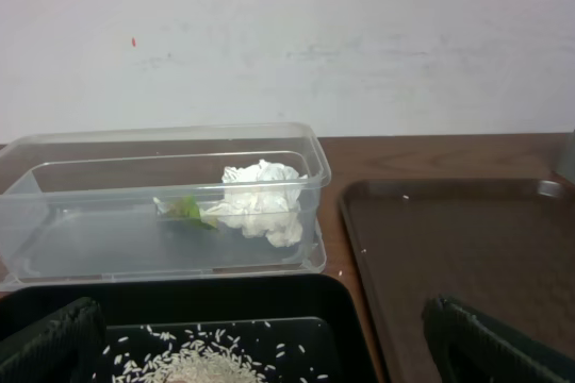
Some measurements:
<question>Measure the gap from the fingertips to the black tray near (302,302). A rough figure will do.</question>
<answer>~20 centimeters</answer>
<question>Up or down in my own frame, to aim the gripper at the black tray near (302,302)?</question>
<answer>down</answer>
